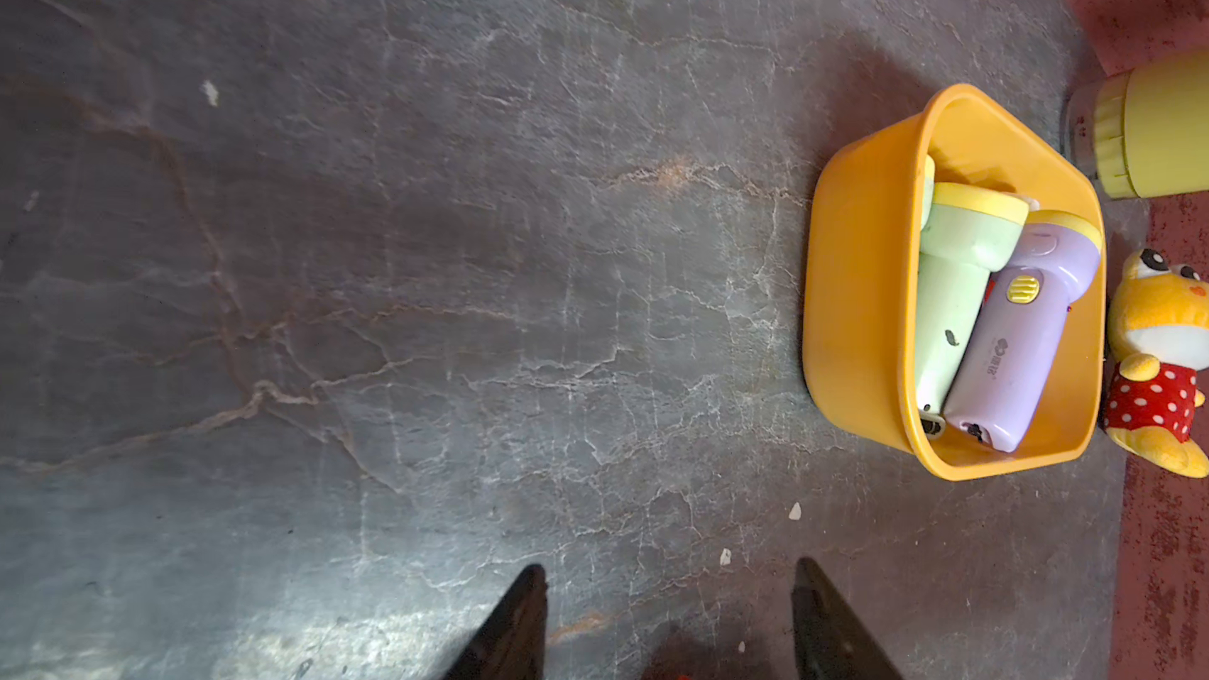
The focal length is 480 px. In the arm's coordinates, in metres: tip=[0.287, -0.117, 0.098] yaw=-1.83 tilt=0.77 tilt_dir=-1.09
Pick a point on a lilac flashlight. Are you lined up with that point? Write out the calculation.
Lilac flashlight: pixel (1046, 277)
Where the gripper would land, going straight down: (524, 472)
Gap right in the picture: about 0.247 m
Gap up in the picture: about 0.071 m
Picture right, in the arm's axes = (cos(yaw), sin(yaw)) = (cos(-1.83), sin(-1.83)) = (-0.256, -0.967)
Picture up, in the arm's axes = (-sin(yaw), cos(yaw)) = (0.967, -0.256)
Move = gap right * picture right + gap up * picture up = 0.247 * (-0.256, -0.967) + 0.071 * (0.967, -0.256) = (0.005, -0.257) m
Goal = tip + move = (0.287, -0.117) + (0.005, -0.257) = (0.292, -0.374) m
Length of the move = sqrt(0.005^2 + (-0.257)^2) = 0.257 m
Lined up (within 0.02 m)? 0.257 >= 0.02, so no
